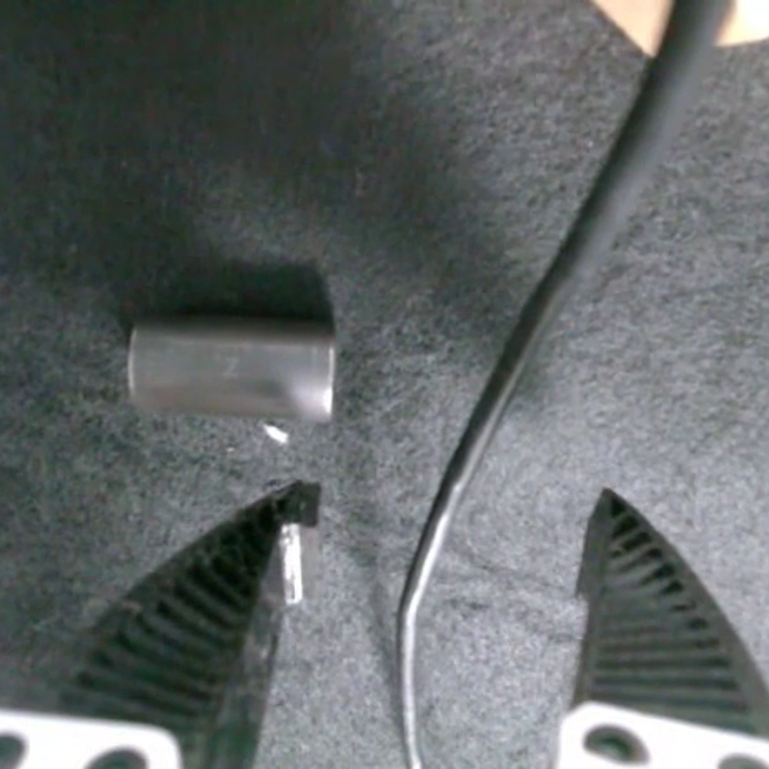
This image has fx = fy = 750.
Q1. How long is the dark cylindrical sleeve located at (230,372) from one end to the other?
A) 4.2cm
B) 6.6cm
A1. A

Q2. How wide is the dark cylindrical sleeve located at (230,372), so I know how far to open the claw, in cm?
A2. 2.0cm

